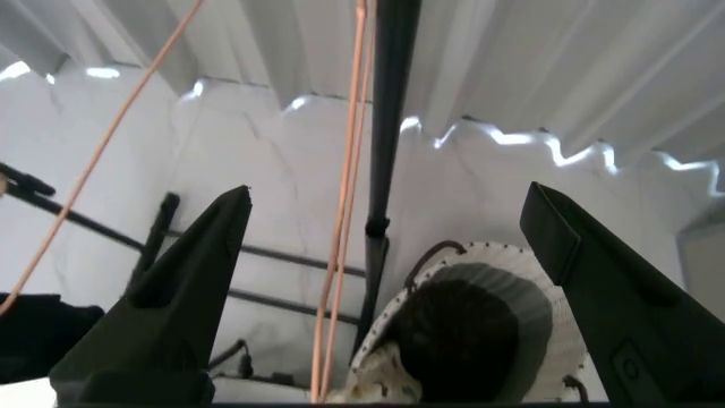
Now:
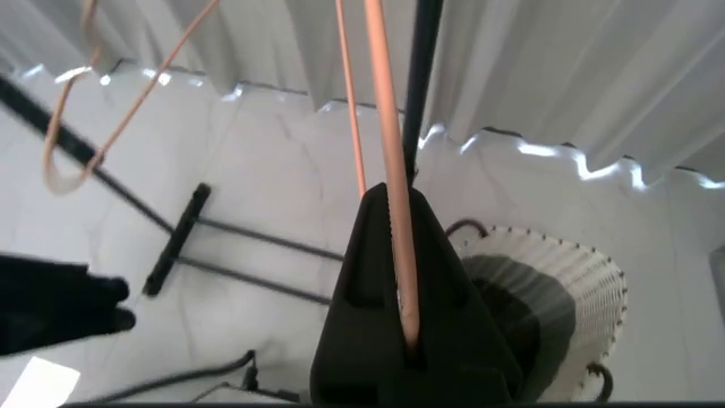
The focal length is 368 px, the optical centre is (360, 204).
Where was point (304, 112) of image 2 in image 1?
[271, 108]
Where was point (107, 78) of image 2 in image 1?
[51, 78]
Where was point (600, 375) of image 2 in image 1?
[576, 389]
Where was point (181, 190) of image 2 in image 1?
[148, 202]
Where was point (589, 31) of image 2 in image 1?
[563, 23]
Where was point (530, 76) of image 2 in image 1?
[504, 67]
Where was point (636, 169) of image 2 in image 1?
[608, 151]
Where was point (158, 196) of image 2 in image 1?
[123, 209]
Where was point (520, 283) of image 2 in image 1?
[499, 285]
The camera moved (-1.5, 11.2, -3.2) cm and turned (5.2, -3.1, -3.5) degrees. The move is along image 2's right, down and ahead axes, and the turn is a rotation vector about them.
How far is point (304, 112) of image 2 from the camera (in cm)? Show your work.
Same point in image 1: (271, 108)
Lens distortion: small
Corrected for the turn = (271, 108) rotated by (-5.2, 3.1, 3.5) degrees = (298, 139)
Shift in y = 139 - 112 = 27 px
Pixels from centre = 139 - 204 = -65 px
Depth = (focal length * move down - pixels from centre * move ahead) / shift = (368 * 11.2 - (-65) * (-3.2)) / 27 = (4121.6 - 208) / 27 = 3913.6 / 27 = 144.9 cm
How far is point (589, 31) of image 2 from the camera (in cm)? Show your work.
Same point in image 1: (563, 23)
Lens distortion: small
Corrected for the turn = (563, 23) rotated by (-5.2, 3.1, 3.5) degrees = (591, 71)
Shift in y = 71 - 31 = 40 px
Pixels from centre = 71 - 204 = -133 px
Depth = (focal length * move down - pixels from centre * move ahead) / shift = (368 * 11.2 - (-133) * (-3.2)) / 40 = (4121.6 - 425.6) / 40 = 3696 / 40 = 92.4 cm
